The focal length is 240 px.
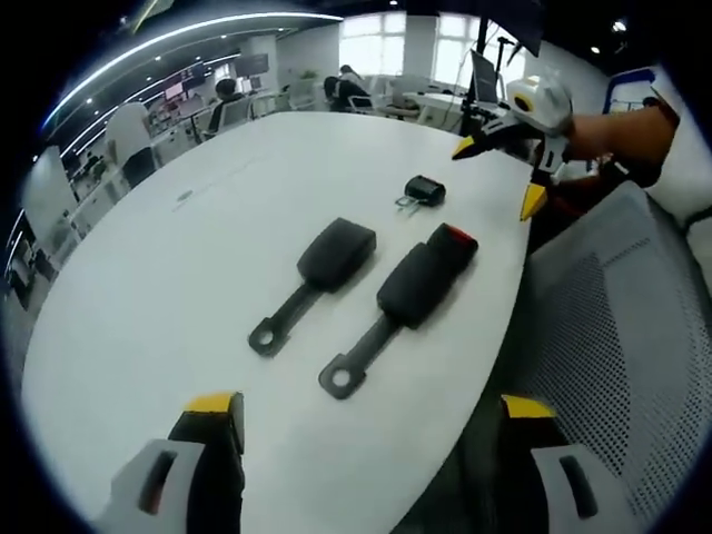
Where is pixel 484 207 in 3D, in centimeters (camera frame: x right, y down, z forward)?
(18.6, -11.8, 32.2)

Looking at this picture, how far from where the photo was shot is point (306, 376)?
16.7 centimetres

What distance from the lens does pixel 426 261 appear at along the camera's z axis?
0.209 m

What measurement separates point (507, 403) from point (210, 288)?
0.265 metres

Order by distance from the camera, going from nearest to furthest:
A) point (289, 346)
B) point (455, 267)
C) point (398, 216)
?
1. point (289, 346)
2. point (455, 267)
3. point (398, 216)

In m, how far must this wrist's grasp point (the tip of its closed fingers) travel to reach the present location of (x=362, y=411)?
0.050

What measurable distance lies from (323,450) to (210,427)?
3.83 inches

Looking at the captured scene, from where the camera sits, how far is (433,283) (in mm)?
198

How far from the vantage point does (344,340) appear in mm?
188

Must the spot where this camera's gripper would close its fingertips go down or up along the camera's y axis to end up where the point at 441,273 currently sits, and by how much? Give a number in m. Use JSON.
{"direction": "up", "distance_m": 0.067}

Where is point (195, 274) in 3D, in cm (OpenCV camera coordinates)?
(-19.5, -1.0, 22.1)

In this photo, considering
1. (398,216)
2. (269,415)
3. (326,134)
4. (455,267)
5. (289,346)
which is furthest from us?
(326,134)

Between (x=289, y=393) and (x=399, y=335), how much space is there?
10.0 centimetres

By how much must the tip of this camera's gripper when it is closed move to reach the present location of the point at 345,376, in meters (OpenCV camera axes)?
(-0.018, 0.012, 0.051)

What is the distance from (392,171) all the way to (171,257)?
0.369 meters

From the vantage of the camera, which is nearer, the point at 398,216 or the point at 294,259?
the point at 294,259

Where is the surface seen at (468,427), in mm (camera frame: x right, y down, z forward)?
(80, 111, 145)

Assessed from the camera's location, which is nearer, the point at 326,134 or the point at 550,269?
the point at 550,269

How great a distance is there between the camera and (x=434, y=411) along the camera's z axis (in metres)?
0.152

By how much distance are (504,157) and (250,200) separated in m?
0.634

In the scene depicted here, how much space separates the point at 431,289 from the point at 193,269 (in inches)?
10.29

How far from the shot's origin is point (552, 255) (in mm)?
224

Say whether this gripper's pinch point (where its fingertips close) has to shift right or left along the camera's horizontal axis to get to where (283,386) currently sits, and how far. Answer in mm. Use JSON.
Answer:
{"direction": "left", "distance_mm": 65}

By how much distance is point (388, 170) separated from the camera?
1.230 ft

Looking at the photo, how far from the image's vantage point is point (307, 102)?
83.96 inches

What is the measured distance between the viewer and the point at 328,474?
120 millimetres

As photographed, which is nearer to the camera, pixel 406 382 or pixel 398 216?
pixel 406 382
